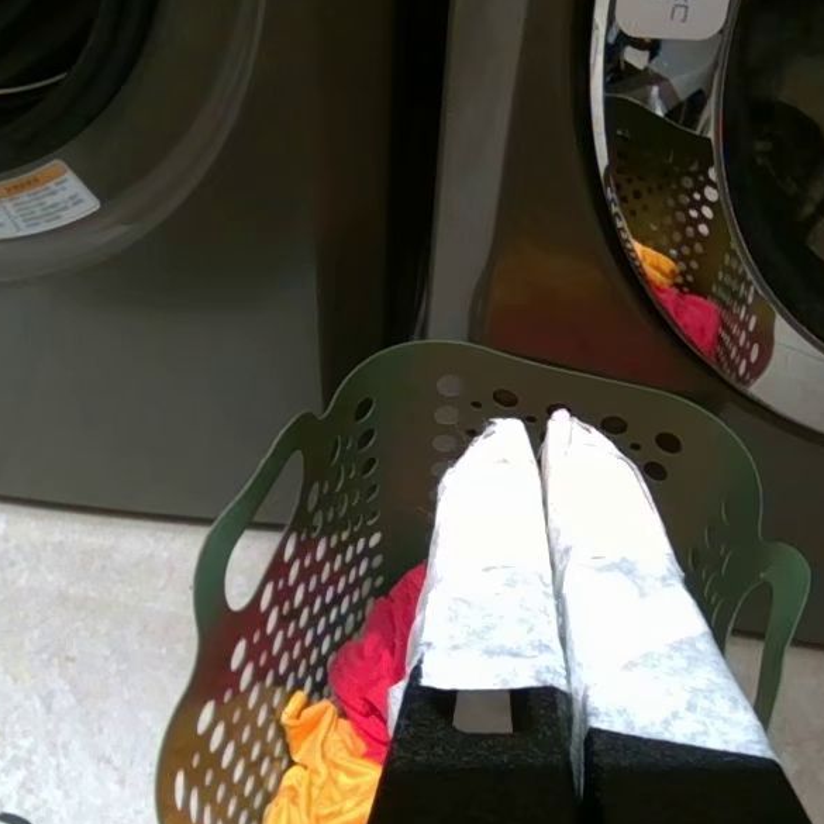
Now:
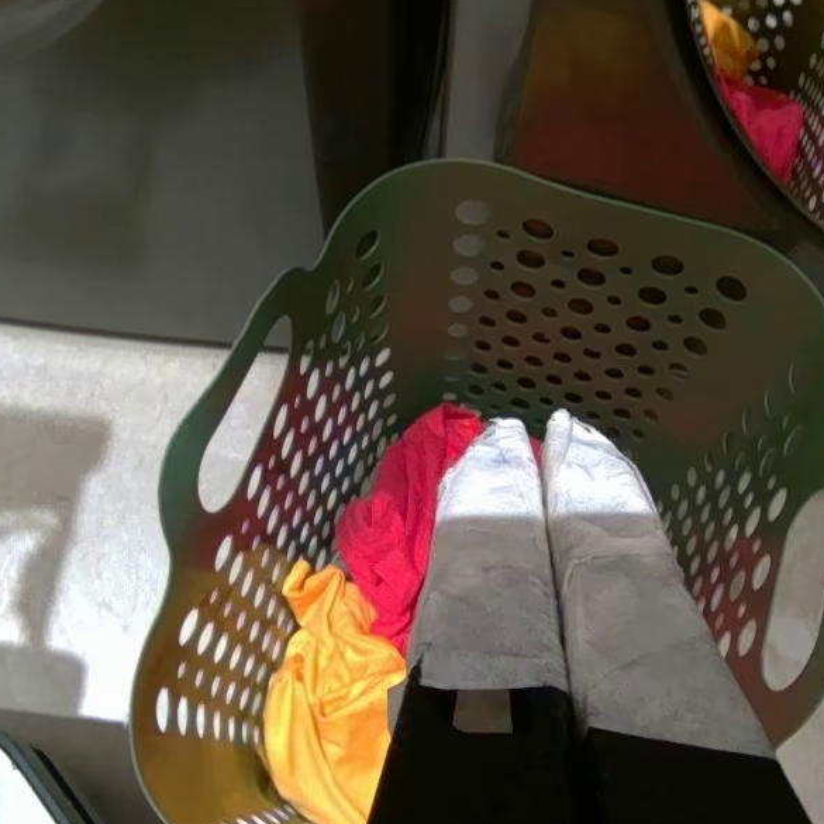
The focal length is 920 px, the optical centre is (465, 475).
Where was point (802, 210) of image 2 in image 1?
[727, 380]
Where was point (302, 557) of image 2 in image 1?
[299, 689]
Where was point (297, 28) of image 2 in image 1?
[313, 243]
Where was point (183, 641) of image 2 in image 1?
[200, 731]
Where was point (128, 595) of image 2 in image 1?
[127, 748]
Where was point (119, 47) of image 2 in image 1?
[170, 258]
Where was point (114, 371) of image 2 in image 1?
[126, 546]
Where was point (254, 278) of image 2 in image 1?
[260, 456]
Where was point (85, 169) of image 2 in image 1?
[126, 359]
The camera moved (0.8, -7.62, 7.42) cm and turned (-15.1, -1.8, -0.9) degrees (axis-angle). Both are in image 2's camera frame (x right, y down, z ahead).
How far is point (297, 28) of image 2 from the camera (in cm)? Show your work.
In image 1: (313, 243)
Lens distortion: small
Corrected for the turn = (313, 243) rotated by (15.1, 1.8, 0.9) degrees = (334, -41)
Disparity in y = -41 - 28 = -69 px
Pixels from centre = -41 - 475 = -516 px
Depth = (focal length * move down - pixels from centre * move ahead) / disparity = (920 * (-7.62) - (-516) * 7.42) / (-69) = (-7010.4 - (-3828.72)) / (-69) = -3181.68 / (-69) = 46.1 cm
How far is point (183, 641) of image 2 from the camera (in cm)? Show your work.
In image 1: (200, 731)
Lens distortion: small
Corrected for the turn = (200, 731) rotated by (15.1, 1.8, 0.9) degrees = (238, 477)
Disparity in y = 477 - 641 = -164 px
Pixels from centre = 477 - 475 = 2 px
Depth = (focal length * move down - pixels from centre * move ahead) / disparity = (920 * (-7.62) - 2 * 7.42) / (-164) = (-7010.4 - 14.84) / (-164) = -7025.24 / (-164) = 42.8 cm
